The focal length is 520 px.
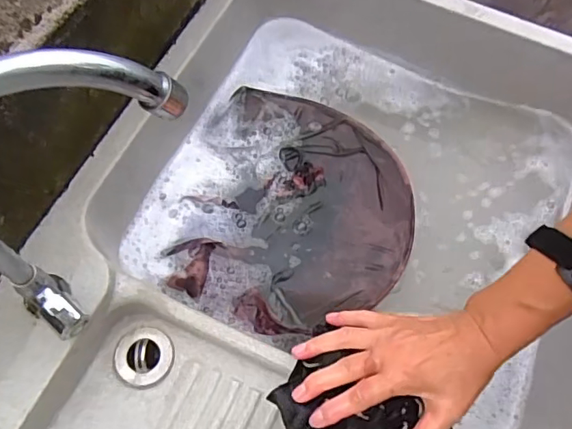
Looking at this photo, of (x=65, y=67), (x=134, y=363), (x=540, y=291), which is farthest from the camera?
(x=134, y=363)

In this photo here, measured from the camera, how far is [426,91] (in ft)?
2.584

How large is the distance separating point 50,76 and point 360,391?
11.97 inches

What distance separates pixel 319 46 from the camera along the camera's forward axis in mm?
794

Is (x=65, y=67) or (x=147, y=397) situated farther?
(x=147, y=397)

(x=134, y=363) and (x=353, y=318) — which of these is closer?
(x=353, y=318)

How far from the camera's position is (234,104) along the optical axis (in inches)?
28.08

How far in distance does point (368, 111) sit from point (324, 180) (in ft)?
0.445

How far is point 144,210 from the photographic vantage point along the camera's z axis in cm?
64.5

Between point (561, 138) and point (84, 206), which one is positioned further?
point (561, 138)

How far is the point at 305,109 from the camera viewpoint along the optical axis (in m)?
0.736

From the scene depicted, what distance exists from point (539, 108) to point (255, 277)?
472mm

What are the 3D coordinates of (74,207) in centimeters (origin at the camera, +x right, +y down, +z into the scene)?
(-21.7, -0.7, 52.7)

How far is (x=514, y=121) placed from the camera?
0.754 meters

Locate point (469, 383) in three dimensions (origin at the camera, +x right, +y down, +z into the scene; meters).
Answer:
(0.138, 0.127, 0.391)

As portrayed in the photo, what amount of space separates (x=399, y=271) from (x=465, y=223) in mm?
115

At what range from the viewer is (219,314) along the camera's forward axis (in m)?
0.595

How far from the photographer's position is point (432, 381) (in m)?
0.393

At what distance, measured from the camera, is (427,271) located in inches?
24.66

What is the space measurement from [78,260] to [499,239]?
0.493 m

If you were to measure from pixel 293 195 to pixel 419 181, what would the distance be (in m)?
0.168

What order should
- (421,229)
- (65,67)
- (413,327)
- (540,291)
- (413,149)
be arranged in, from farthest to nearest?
(413,149) → (421,229) → (413,327) → (540,291) → (65,67)

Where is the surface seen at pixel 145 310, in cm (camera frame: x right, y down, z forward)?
(-14.7, 10.0, 53.6)
